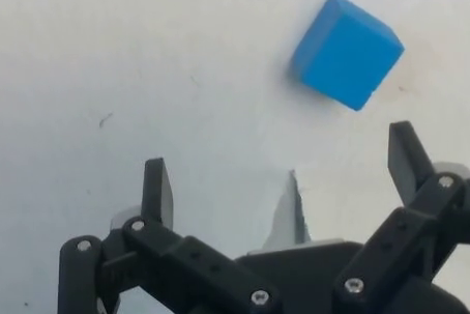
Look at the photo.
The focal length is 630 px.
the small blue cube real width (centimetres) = 6.2
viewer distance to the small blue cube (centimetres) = 40.4
